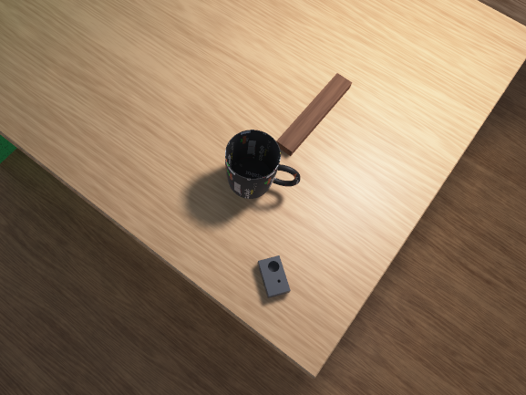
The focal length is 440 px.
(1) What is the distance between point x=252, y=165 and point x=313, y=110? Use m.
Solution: About 0.157 meters.
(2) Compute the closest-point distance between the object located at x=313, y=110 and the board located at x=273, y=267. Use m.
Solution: About 0.193 meters.
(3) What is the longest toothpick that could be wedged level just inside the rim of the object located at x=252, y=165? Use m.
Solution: About 0.086 meters.
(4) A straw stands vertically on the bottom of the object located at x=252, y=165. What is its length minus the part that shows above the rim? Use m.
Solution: About 0.085 meters.
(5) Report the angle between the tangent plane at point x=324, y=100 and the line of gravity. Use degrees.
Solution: About 90 deg.
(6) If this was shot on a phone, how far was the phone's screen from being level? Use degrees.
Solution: About 23 deg.
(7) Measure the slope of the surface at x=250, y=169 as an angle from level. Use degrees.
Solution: About 0 deg.
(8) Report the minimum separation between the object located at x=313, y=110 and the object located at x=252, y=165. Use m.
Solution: About 0.041 meters.
